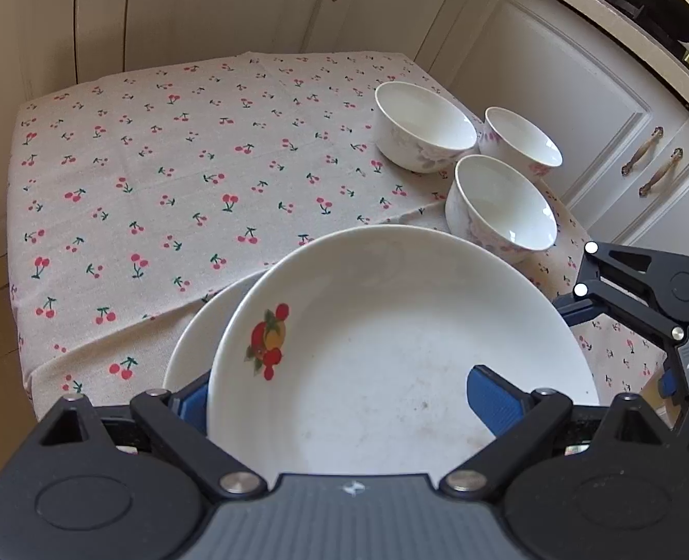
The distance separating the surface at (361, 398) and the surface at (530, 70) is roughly 34.0 inches.
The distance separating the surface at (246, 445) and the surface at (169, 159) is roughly 9.8 inches.
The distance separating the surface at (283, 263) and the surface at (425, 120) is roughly 12.3 inches.
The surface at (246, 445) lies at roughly 4.8 inches from the camera.
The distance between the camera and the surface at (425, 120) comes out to 15.2 inches.
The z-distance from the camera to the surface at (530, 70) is 27.8 inches.
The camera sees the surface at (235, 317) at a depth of 5.1 inches.
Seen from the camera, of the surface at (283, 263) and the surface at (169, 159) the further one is the surface at (169, 159).
